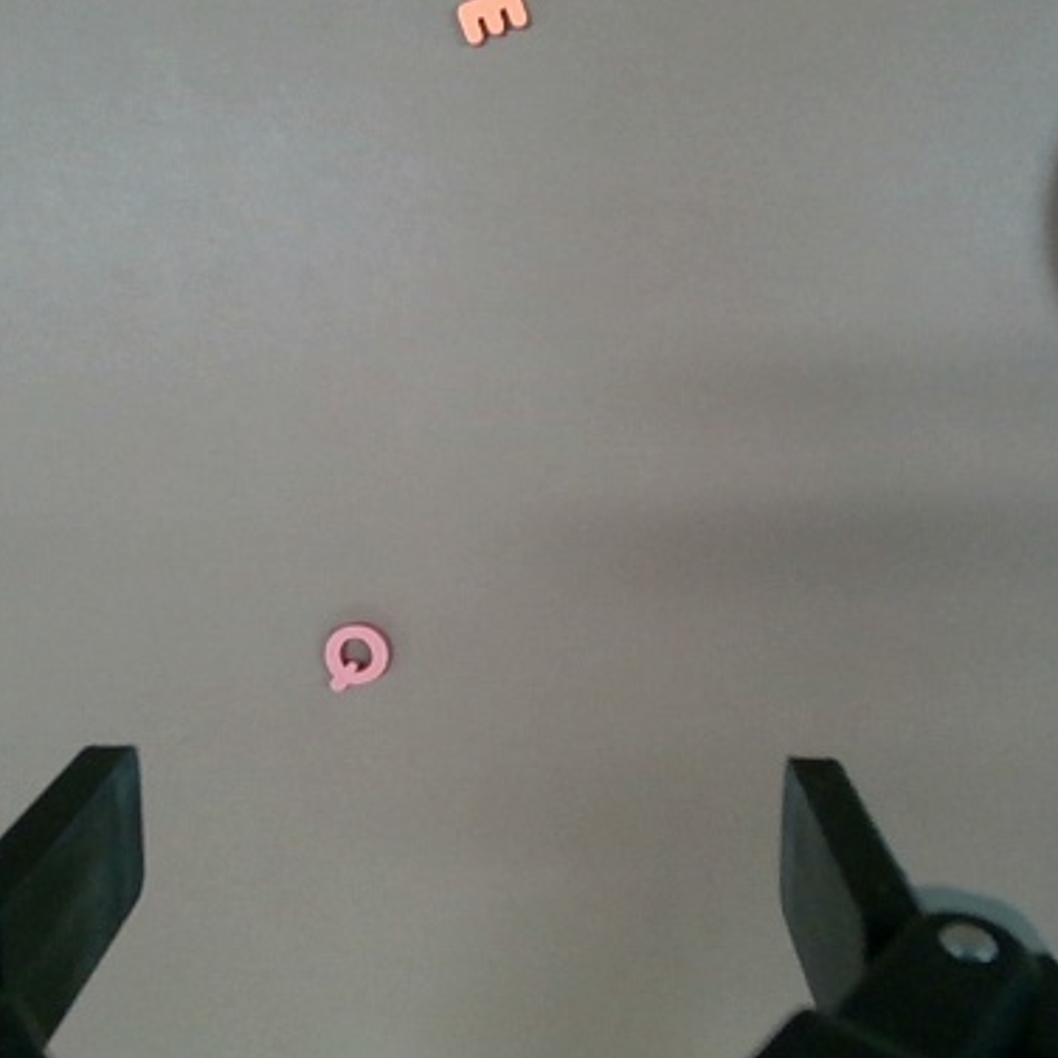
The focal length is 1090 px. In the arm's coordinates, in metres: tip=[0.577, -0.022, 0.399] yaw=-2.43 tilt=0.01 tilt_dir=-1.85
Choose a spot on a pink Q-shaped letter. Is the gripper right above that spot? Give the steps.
Pink Q-shaped letter: at (344, 673)
Going straight down, the gripper lands at: (506, 454)
Offset right in the picture ≈ -0.087 m
Offset up in the picture ≈ -0.111 m
Picture right, in the arm's axes = (cos(yaw), sin(yaw)) = (cos(-2.43), sin(-2.43)) = (-0.757, -0.653)
Picture up, in the arm's axes = (-sin(yaw), cos(yaw)) = (0.653, -0.757)
Move = offset right × picture right + offset up × picture up = -0.087 × (-0.757, -0.653) + (-0.111) × (0.653, -0.757) = (-0.007, 0.141) m
Target = tip + move = (0.577, -0.022) + (-0.007, 0.141) = (0.570, 0.119) m
Distance to move = √((-0.007)² + 0.141²) = 0.141 m
Lined up (within 0.02 m)? 0.141 ≥ 0.02, so no
